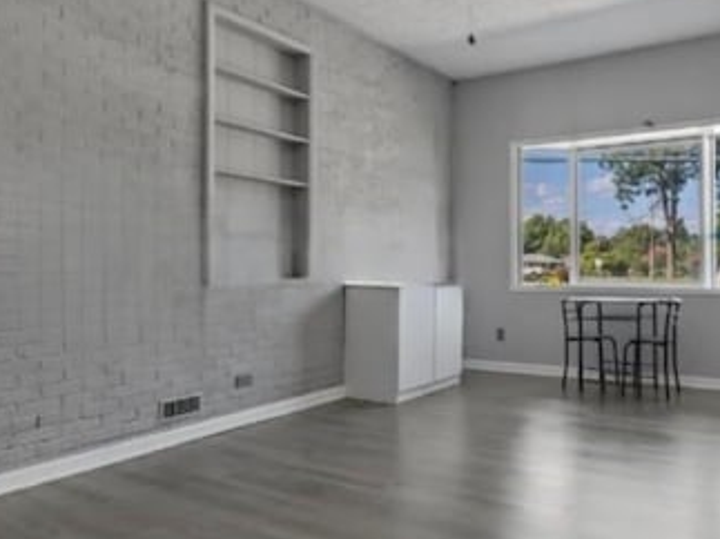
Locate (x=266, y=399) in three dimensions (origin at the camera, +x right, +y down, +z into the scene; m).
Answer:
(-0.61, 0.89, 4.65)

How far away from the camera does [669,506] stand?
8.94 feet

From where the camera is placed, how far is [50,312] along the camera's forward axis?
3.45 metres

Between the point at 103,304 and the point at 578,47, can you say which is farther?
the point at 578,47

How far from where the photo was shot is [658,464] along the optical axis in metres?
3.30

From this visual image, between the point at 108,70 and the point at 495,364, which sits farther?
the point at 495,364

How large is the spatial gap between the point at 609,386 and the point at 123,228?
3987 mm

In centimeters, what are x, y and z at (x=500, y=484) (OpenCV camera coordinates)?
(67, 101, 309)

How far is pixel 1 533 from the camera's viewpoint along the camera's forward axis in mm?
2754

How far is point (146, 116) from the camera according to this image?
3.89m

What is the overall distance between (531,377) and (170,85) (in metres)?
3.95

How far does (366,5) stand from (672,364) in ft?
12.8

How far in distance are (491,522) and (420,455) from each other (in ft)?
3.28

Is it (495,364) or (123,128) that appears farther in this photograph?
(495,364)

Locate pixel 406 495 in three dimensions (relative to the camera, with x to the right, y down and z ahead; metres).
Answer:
(0.22, 1.01, 2.99)

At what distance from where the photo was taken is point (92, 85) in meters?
3.62

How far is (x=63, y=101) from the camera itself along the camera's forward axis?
11.5ft

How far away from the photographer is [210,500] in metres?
3.05

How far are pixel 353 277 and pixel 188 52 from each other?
7.09 ft

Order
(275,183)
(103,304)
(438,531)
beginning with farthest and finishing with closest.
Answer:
(275,183) > (103,304) > (438,531)

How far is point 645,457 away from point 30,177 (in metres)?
3.41

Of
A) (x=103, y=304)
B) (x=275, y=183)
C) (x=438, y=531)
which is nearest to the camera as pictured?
(x=438, y=531)

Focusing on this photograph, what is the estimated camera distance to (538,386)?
18.3ft
